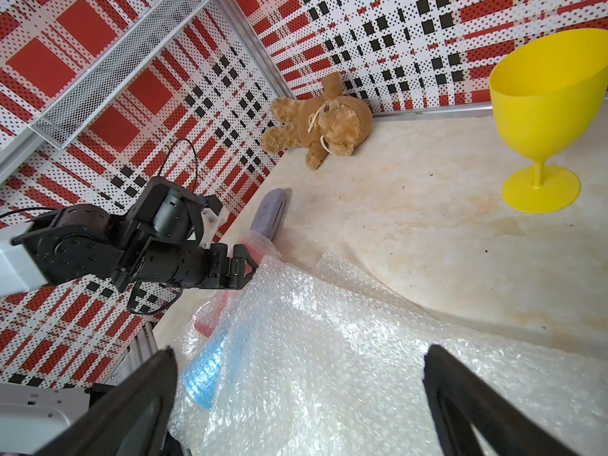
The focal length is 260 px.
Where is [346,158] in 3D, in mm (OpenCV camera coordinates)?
(98, -153, 604)

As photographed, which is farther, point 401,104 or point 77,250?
point 401,104

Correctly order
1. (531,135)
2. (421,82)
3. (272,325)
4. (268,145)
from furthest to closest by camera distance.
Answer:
(268,145) → (421,82) → (272,325) → (531,135)

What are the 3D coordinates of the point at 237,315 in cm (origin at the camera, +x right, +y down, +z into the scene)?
(-10.1, 12.3, 38.4)

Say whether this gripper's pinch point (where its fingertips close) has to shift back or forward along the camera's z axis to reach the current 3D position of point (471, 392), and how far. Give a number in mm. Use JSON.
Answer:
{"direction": "back", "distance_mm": 22}

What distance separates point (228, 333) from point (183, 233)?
15.1 cm

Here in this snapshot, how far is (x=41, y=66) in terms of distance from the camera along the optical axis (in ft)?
1.546

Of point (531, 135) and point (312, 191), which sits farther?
point (312, 191)

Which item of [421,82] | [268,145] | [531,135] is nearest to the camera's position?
[531,135]

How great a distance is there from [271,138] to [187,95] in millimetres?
234

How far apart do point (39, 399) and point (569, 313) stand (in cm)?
63.3

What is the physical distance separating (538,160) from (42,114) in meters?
0.782

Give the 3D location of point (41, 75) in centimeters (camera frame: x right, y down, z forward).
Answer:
(-51.1, -27.7, 47.4)

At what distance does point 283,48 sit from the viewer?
66.9cm

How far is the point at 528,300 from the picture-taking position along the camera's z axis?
28.9 centimetres

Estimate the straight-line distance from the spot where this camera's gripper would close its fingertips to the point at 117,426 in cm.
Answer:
5.5

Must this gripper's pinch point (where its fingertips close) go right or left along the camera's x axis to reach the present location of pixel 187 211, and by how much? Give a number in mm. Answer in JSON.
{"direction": "left", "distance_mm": 148}

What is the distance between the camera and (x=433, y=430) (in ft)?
0.858

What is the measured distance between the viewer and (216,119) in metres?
0.697

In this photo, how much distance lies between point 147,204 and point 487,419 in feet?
1.125

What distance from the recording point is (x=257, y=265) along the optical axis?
426 millimetres

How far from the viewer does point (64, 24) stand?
477 millimetres

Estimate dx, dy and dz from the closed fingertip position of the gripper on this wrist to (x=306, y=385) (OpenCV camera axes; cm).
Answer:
(0.5, 13.8, 23.5)

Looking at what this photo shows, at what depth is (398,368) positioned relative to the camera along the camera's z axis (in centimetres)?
30.6

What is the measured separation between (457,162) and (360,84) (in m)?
0.330

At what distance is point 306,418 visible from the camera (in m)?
0.308

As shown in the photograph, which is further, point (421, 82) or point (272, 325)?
point (421, 82)
